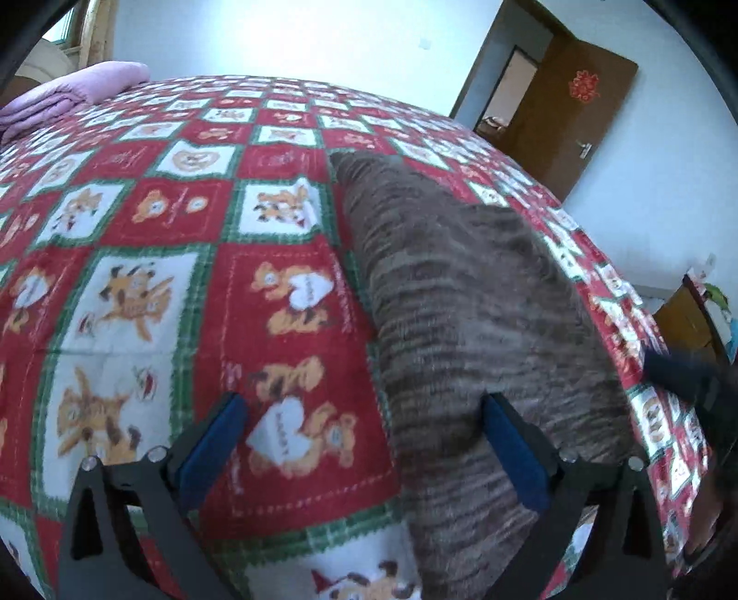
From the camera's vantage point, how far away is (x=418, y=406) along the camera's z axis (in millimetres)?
105

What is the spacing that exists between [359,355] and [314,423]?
1.65 inches

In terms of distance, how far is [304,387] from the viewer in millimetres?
120

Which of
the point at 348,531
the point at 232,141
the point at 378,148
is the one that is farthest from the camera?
the point at 378,148

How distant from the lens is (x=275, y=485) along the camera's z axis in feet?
0.30

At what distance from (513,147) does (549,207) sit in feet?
7.53

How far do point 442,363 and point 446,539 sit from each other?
7.4 cm

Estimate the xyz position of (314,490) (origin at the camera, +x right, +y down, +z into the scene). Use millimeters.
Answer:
(-18, 68, 93)

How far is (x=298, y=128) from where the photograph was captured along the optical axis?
338mm

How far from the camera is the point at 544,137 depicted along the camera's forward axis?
1.72 metres

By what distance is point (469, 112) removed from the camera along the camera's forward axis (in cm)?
301.9

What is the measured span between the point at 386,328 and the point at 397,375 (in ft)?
0.08

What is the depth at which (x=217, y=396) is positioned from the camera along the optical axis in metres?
0.11

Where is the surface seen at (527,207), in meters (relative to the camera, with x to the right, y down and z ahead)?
(0.296, -0.187, 0.412)

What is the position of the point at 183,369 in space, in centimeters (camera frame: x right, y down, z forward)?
(-7.9, 2.5, 10.7)

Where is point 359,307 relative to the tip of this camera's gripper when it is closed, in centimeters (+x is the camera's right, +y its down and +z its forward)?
(0.0, -3.8, 2.8)

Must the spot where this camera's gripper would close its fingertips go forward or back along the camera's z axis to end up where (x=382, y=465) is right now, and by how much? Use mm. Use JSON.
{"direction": "back", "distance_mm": 23}

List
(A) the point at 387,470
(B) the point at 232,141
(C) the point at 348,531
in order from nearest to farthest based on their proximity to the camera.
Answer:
(C) the point at 348,531, (A) the point at 387,470, (B) the point at 232,141

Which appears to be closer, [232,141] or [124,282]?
[124,282]

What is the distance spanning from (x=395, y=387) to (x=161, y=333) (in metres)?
0.11

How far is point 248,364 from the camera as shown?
11.9 centimetres

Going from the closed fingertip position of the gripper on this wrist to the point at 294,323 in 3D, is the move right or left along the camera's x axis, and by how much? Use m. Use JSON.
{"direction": "left", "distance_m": 0.033}

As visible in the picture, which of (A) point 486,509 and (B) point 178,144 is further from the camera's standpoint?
(B) point 178,144

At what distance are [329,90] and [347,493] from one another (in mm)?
945

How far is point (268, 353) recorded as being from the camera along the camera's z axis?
0.414ft

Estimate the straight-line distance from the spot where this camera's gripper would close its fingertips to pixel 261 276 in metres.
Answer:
0.08

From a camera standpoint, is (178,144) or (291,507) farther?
(178,144)
